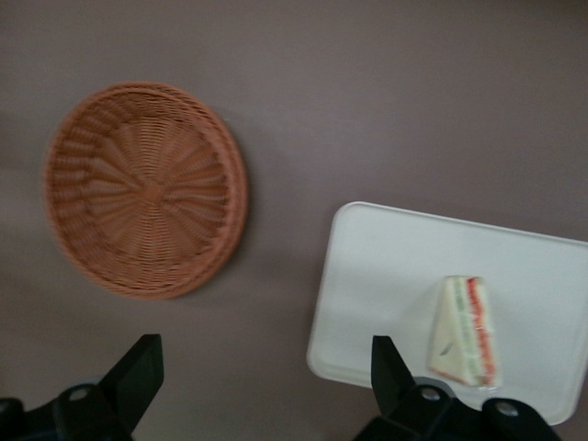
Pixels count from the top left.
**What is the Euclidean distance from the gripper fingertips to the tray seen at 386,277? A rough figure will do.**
My estimate: 37 cm.

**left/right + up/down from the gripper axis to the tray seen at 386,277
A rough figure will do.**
The sideways and vertical offset from the gripper's axis to the tray seen at 386,277 is 14 cm to the right and 8 cm down.

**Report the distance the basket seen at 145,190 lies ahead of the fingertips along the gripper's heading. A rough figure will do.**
About 37 cm, forward only.

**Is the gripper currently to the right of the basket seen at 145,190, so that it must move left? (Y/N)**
Y

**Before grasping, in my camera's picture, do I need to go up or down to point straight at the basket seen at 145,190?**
Nudge it up.

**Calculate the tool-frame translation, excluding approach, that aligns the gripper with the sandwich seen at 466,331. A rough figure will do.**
Move the gripper 24 cm to the right and 14 cm down.

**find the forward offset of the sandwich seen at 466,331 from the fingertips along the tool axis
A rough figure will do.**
29 cm from the fingertips.

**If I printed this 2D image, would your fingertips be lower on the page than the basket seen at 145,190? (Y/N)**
Y.

